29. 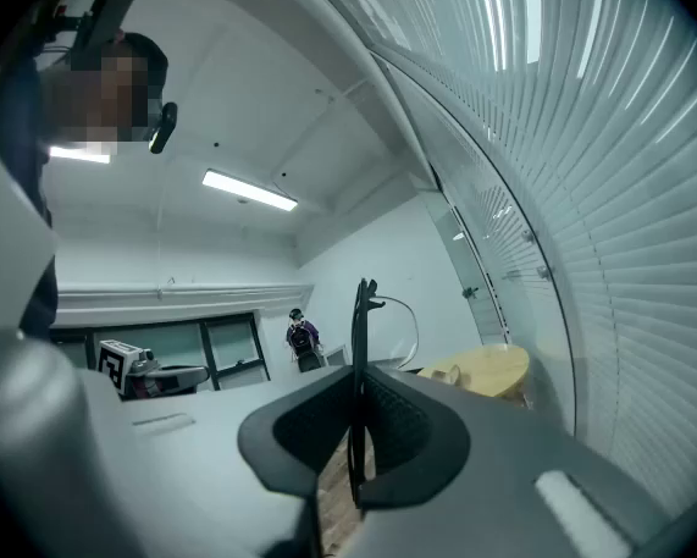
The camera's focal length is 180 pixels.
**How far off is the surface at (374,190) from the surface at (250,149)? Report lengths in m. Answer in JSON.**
{"value_m": 1.95}

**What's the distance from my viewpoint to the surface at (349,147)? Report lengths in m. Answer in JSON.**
{"value_m": 2.37}

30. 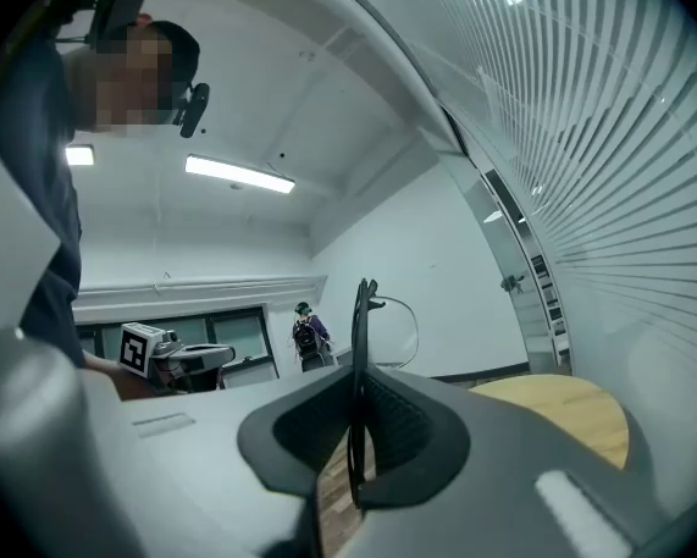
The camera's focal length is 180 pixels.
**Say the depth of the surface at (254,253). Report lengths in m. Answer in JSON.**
{"value_m": 3.00}

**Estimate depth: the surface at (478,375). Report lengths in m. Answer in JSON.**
{"value_m": 1.65}

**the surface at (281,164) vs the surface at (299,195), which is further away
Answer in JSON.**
{"value": "surface at (299,195)"}

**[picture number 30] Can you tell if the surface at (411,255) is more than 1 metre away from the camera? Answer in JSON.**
{"value": true}

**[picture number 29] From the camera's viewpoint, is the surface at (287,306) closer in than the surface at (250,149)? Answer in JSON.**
{"value": false}

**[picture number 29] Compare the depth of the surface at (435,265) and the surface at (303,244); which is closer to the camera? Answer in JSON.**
{"value": "surface at (435,265)"}

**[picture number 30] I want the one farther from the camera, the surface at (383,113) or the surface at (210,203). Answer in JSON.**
{"value": "surface at (210,203)"}

